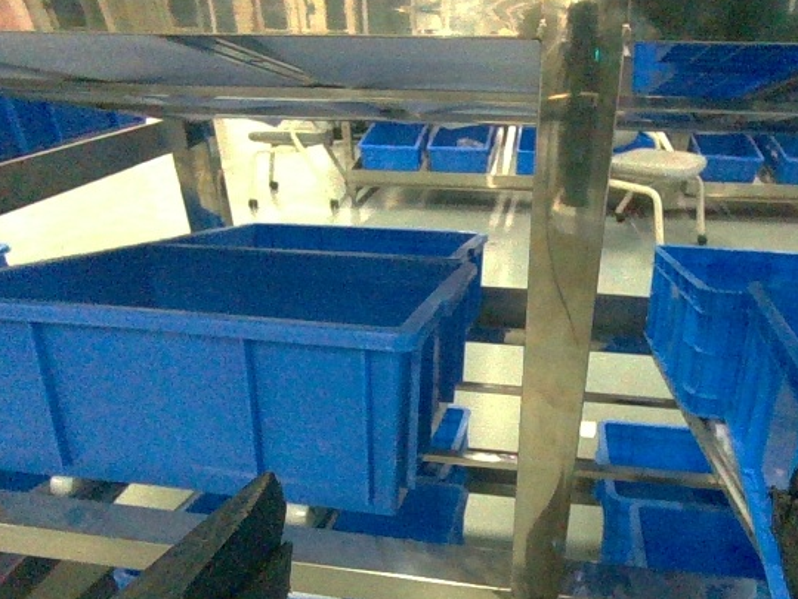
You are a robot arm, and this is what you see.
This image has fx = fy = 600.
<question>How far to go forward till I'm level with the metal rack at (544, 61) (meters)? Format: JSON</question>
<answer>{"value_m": 0.238}</answer>
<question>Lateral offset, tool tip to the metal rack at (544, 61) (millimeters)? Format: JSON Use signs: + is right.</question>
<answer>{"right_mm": 22}</answer>
